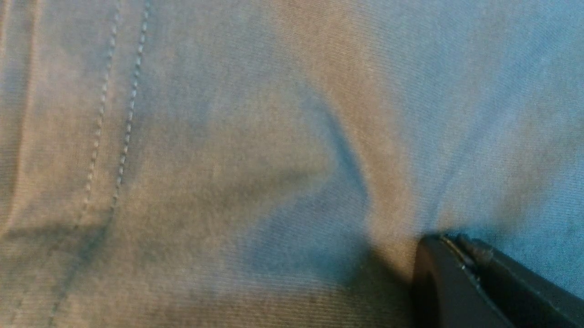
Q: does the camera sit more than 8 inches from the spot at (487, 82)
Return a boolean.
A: false
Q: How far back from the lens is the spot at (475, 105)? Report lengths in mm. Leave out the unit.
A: 117
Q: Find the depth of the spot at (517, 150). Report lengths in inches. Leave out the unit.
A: 5
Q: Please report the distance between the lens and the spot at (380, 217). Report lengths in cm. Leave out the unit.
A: 11
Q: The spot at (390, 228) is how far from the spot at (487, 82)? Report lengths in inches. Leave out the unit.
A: 2
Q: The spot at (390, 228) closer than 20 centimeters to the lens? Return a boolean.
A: true
